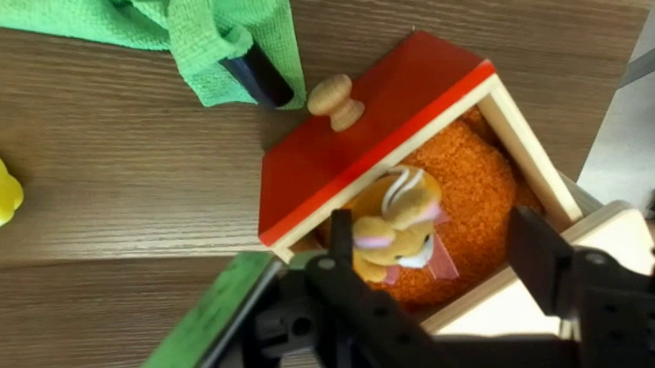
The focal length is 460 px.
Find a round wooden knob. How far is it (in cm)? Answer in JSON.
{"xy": [330, 102], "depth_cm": 20.8}
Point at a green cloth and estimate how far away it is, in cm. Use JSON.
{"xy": [192, 7], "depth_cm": 18.0}
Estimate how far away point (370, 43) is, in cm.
25.4
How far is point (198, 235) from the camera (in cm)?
29.4
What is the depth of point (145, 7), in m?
0.191
